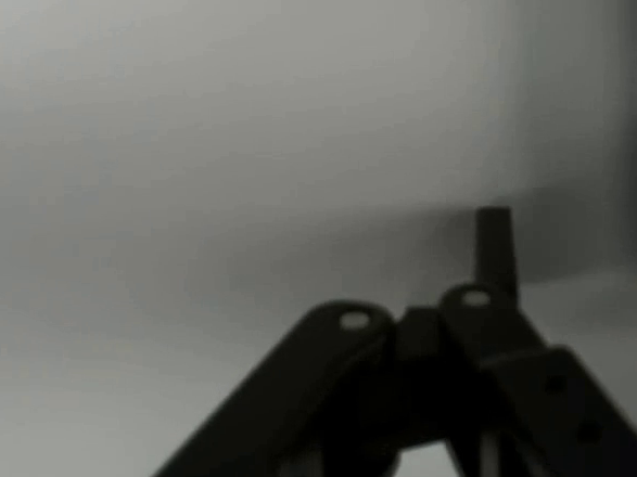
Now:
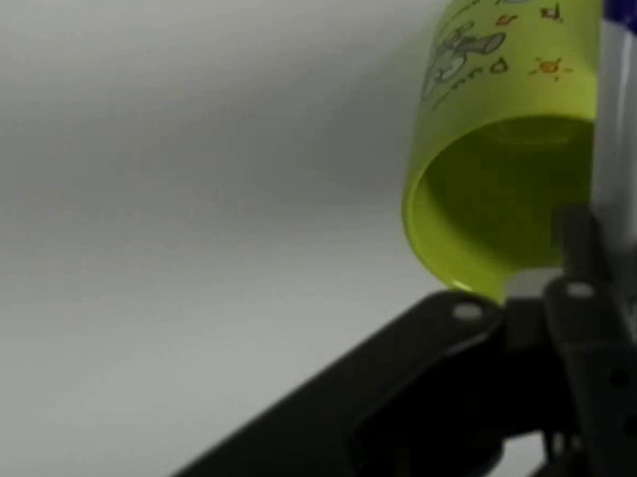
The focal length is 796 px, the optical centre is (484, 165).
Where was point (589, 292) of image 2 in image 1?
on the gripper
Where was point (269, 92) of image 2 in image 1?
out of view
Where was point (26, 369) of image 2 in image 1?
out of view
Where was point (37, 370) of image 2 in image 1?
out of view
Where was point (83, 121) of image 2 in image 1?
out of view
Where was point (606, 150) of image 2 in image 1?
moved
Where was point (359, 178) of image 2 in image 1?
out of view
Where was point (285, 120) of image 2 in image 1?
out of view
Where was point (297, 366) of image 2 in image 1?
out of view
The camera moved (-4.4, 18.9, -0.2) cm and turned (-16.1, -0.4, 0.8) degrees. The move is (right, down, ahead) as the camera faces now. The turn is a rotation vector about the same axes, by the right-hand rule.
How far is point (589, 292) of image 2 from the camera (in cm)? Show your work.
Match in image 1: it moves with the camera, so can't triangulate
Depth ≈ 12.7 cm
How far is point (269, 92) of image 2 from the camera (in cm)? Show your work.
Match in image 1: out of view, so can't triangulate
Depth ≈ 33.4 cm
